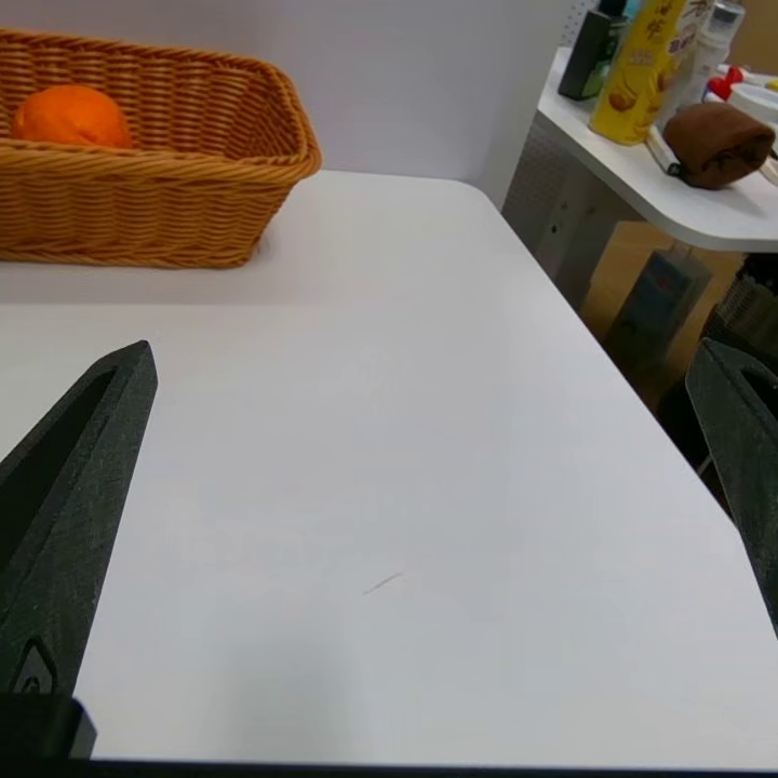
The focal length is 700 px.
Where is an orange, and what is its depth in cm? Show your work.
Pixel: (67, 115)
Endpoints: (17, 109), (125, 118)
Apparent size = √((125 − 17)² + (118 − 109)²) = 108 px
Physical size ≈ 6.1 cm
Distance from the camera = focal length × physical size ÷ apparent size = 700 × 6.1 ÷ 108 = 39.5 cm
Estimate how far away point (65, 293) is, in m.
0.413
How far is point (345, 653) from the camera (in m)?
0.276
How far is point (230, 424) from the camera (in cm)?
35.9
